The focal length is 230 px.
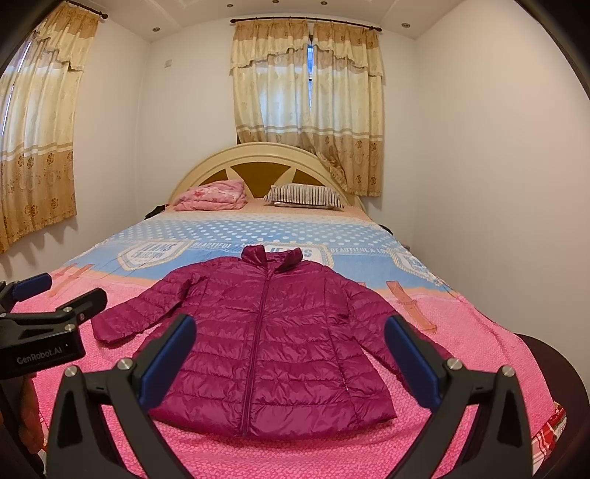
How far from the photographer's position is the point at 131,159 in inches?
74.10

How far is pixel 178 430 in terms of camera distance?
0.22 m

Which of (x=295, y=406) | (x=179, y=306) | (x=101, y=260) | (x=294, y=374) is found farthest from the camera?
(x=101, y=260)

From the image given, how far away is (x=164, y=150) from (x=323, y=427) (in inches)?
99.82

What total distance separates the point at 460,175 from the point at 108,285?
2.09 meters

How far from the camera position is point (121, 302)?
485 mm

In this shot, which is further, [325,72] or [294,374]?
[325,72]

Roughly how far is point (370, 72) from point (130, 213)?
113.03 inches

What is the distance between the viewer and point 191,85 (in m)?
1.70

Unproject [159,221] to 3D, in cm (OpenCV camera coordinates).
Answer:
(-84.6, -19.5, 130.9)

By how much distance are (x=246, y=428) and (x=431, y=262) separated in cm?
204.1

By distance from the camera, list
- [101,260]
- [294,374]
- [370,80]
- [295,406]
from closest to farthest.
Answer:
[295,406] → [294,374] → [101,260] → [370,80]

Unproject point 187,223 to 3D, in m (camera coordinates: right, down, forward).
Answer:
(-0.595, -0.162, 1.239)

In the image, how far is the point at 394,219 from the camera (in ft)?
6.98

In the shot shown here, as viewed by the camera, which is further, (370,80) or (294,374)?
(370,80)

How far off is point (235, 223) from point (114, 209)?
1.54m

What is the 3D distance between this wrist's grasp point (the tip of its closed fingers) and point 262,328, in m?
0.32

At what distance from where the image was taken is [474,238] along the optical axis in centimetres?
116.6

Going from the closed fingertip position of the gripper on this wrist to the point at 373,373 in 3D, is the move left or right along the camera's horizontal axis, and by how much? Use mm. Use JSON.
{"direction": "right", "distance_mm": 138}

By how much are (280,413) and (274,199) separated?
1630 millimetres

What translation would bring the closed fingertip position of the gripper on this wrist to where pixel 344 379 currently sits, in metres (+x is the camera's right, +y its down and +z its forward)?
(0.089, 0.169, 0.185)

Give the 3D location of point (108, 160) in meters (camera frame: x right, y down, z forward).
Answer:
(-1.720, -0.866, 1.523)

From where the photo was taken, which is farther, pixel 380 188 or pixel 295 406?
pixel 380 188

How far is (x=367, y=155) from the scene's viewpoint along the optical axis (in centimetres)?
186.3

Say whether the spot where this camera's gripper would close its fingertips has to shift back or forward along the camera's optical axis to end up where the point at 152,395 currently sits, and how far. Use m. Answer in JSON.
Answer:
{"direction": "back", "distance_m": 0.067}

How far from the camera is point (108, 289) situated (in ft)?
1.74

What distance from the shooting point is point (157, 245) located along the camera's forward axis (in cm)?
89.5
